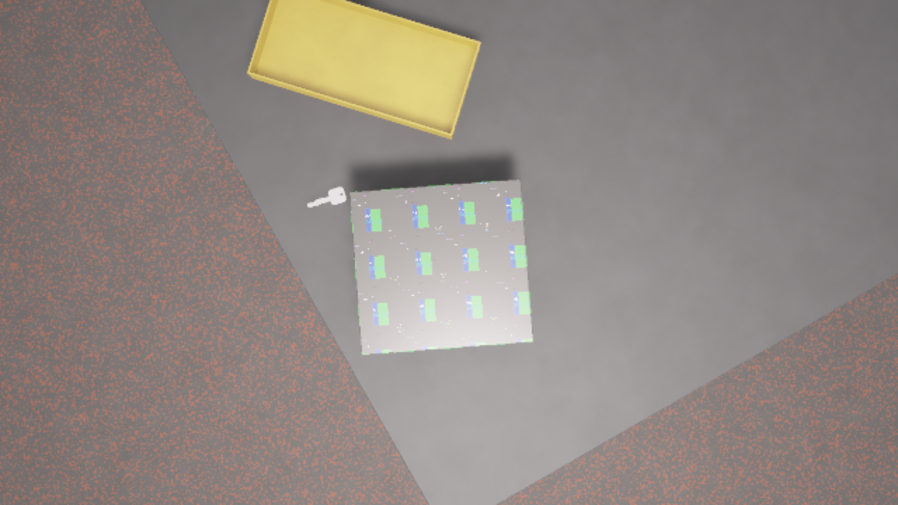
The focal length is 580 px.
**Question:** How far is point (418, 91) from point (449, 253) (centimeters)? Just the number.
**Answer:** 23.1

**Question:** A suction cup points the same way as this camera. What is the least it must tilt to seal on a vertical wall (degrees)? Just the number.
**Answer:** 89

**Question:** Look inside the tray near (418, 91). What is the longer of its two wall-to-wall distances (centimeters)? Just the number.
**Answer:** 27.3

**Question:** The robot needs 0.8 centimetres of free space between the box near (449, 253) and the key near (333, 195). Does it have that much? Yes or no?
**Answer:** Yes.

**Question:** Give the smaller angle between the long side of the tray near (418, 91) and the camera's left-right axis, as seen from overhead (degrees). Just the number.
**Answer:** 17

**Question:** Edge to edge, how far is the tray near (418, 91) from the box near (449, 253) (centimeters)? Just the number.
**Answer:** 6.9

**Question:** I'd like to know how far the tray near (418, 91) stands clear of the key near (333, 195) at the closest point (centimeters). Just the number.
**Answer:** 10.4

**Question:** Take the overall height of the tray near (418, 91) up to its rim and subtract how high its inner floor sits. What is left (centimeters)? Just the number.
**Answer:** 2.0

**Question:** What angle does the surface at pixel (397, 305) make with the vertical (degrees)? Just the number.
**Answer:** 90

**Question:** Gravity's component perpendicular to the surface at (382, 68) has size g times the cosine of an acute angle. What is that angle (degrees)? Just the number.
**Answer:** 0

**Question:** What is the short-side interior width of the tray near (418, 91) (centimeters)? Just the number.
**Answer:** 12.3

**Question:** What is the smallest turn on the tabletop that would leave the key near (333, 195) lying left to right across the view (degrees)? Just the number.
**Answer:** 18

